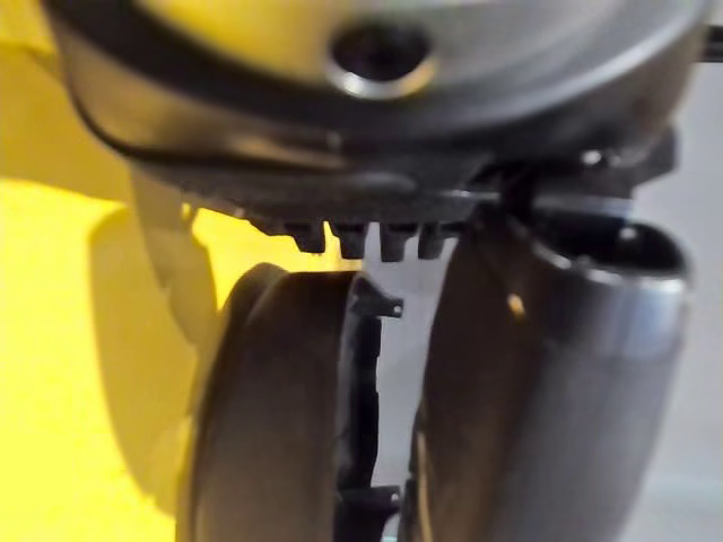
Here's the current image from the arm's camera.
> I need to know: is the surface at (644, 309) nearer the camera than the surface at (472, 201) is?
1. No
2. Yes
2. Yes
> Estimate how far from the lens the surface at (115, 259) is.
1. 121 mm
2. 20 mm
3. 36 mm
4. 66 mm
4. 66 mm
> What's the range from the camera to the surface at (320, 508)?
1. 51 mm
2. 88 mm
2. 88 mm
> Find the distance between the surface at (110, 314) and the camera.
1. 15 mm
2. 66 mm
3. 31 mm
2. 66 mm
